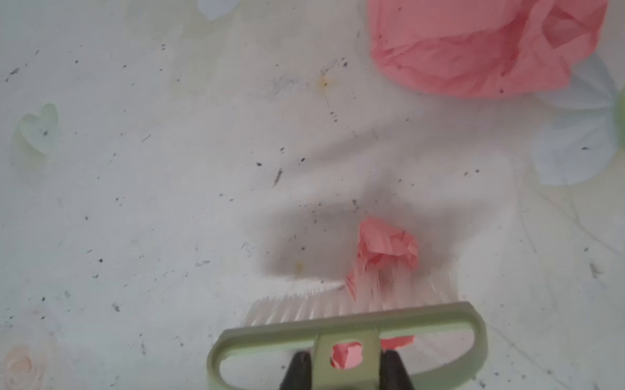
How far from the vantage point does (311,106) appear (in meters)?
0.207

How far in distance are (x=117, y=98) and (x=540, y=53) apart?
0.833 feet

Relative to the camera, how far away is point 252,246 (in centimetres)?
21.7

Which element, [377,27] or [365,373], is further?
[377,27]

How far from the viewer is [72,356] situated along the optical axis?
0.254 metres

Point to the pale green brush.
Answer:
(343, 323)

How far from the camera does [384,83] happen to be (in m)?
0.195

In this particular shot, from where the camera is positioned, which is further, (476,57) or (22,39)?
(22,39)

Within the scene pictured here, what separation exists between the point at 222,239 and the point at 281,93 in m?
0.090

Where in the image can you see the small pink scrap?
[384,248]

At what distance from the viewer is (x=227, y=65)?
22.4 cm

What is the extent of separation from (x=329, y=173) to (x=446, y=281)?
85mm

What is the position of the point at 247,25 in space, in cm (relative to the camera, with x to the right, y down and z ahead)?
(-4.0, -10.0, 22.0)

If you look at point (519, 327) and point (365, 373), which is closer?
point (365, 373)

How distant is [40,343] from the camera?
0.859 feet

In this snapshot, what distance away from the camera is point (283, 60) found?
21.3cm

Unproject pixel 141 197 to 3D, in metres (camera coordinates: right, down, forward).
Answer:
(-0.109, 0.001, 0.240)

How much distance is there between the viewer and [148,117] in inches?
9.44

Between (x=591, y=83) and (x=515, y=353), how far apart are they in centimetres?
13.5
